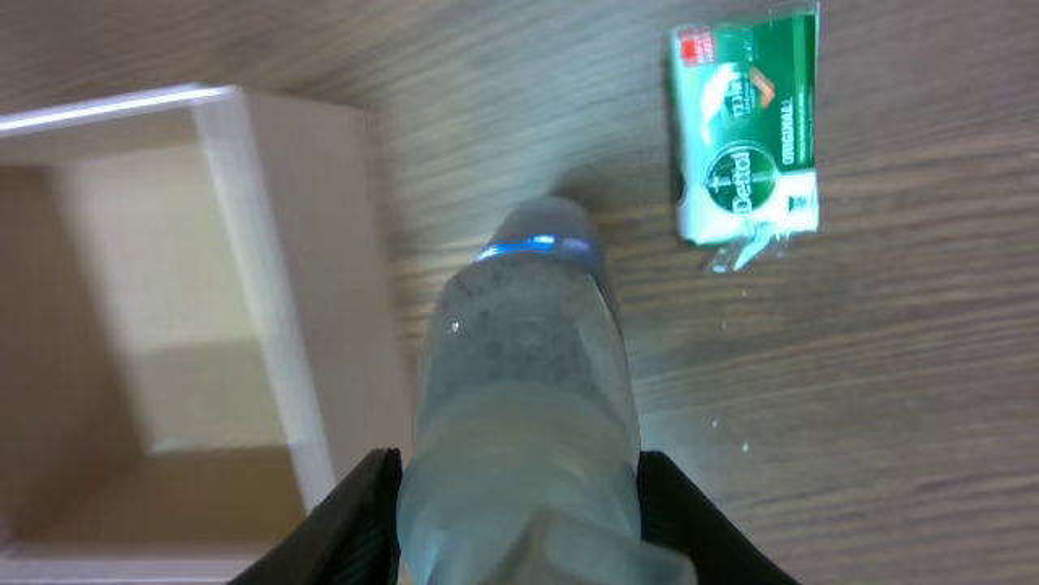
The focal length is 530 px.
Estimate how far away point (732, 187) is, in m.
0.223
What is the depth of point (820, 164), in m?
0.240
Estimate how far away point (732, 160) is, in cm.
22.0
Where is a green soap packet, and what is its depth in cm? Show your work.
Position in the image: (741, 64)
Edges: (678, 130), (814, 129)
Apparent span = √((814 - 678)² + (130 - 129)²) = 136 px
True span ≈ 5.4 cm
Distance = focal length · true span / apparent span = 530 · 5.4 / 136 = 21.0 cm
